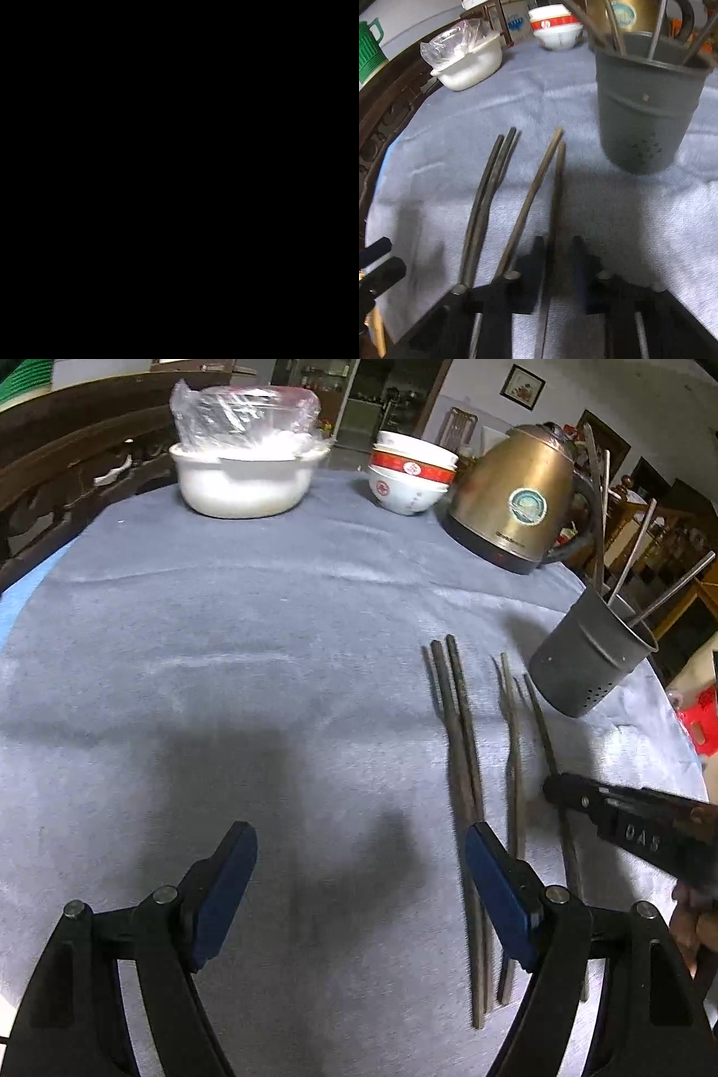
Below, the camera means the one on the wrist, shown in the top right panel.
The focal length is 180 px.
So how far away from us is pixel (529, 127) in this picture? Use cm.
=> The depth is 19.9 cm.
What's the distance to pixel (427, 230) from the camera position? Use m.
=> I'd estimate 0.170 m.
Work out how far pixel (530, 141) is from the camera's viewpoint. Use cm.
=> I'd estimate 18.7 cm.
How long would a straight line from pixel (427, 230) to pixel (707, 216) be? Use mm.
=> Close to 278 mm.
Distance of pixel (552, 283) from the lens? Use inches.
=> Close to 4.4 in.
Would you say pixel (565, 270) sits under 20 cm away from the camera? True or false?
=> true
